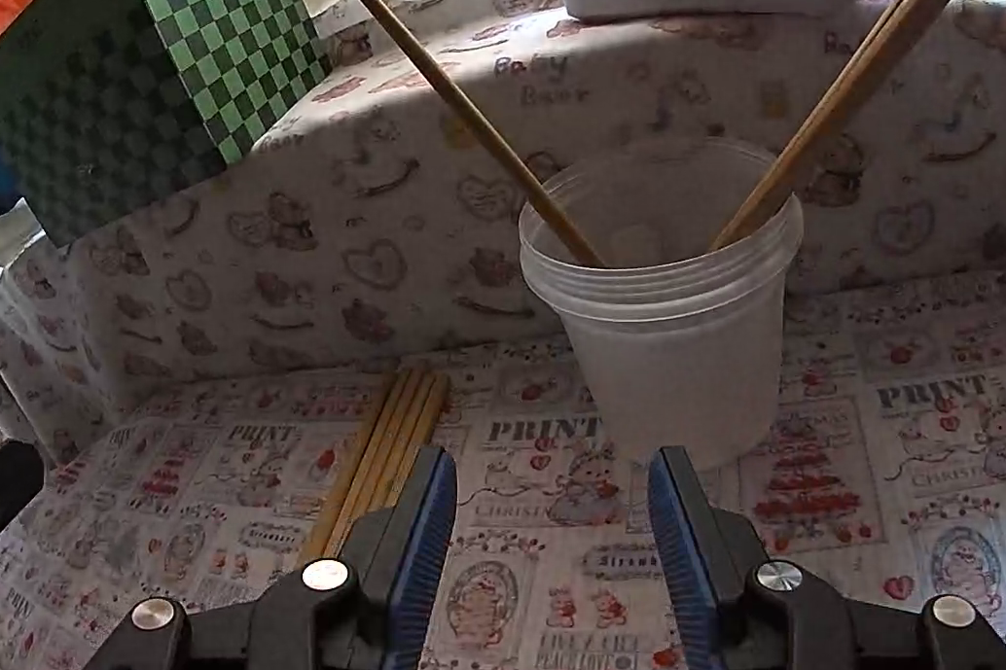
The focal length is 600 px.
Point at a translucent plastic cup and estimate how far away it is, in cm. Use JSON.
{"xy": [675, 334], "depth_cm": 17.6}
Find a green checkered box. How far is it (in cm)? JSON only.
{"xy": [145, 71], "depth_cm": 20.7}
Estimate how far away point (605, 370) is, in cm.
20.5
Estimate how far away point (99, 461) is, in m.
0.366
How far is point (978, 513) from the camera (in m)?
0.168
